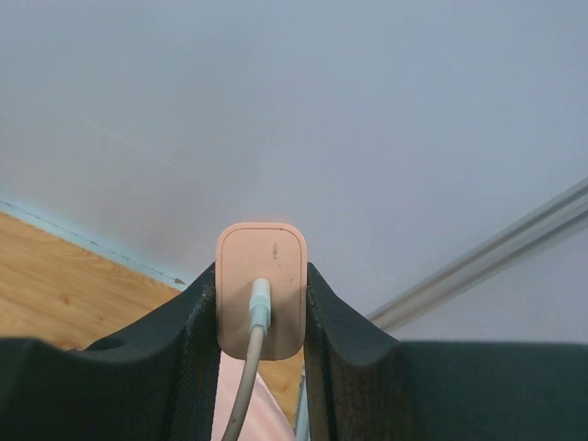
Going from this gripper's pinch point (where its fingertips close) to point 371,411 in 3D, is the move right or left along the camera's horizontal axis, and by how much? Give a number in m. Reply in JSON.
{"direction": "right", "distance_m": 0.020}

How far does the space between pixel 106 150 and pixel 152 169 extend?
6.0 centimetres

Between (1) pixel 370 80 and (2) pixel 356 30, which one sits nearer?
(2) pixel 356 30

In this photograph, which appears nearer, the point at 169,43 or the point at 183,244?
the point at 169,43

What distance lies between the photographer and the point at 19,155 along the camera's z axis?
514mm

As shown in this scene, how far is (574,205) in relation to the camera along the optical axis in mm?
408

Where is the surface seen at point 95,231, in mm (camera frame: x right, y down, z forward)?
(-314, 18, 610)

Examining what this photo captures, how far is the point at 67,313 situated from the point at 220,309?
546mm

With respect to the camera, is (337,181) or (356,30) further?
(337,181)

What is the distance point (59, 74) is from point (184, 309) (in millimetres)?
429

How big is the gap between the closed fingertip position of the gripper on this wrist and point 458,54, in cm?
28.7

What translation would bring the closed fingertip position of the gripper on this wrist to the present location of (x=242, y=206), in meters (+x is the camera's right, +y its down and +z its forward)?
(-0.057, -0.037, 0.364)

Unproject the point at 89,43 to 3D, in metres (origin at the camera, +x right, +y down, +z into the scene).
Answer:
(-0.203, -0.175, 0.381)

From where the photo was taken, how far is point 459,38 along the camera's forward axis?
0.326m

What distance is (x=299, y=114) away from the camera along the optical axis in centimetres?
40.2

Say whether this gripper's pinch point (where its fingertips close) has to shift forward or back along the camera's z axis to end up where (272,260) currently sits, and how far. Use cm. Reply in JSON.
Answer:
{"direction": "back", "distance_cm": 3.1}

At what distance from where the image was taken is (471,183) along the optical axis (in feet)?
1.413

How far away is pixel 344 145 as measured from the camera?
42.1cm

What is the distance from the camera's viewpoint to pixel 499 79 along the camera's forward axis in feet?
1.135

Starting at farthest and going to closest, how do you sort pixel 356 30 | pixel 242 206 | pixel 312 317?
pixel 242 206 → pixel 356 30 → pixel 312 317

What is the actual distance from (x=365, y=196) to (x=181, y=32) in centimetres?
26.1

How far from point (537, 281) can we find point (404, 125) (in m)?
0.224

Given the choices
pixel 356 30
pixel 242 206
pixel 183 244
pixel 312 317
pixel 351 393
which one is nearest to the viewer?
pixel 351 393

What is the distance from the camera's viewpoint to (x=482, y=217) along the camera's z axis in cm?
46.3

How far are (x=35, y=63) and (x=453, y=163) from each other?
1.490ft

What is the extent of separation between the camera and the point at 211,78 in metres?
0.389

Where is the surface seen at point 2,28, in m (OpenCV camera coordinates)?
(-0.295, -0.194, 0.384)
